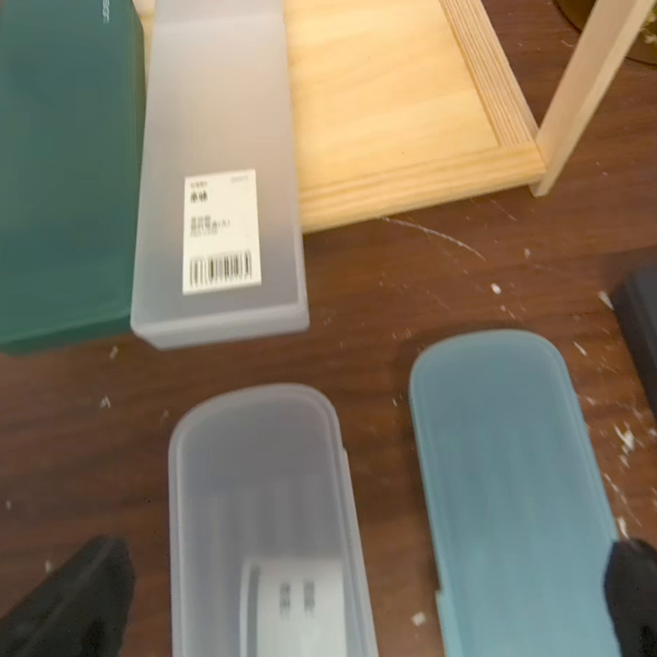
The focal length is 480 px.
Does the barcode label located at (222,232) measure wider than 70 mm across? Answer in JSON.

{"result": false}

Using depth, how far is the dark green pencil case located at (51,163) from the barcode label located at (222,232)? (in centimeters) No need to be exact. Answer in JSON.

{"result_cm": 9}

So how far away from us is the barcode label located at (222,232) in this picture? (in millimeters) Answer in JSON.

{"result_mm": 208}

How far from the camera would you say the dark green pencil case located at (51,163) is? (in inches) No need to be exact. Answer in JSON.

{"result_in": 9}

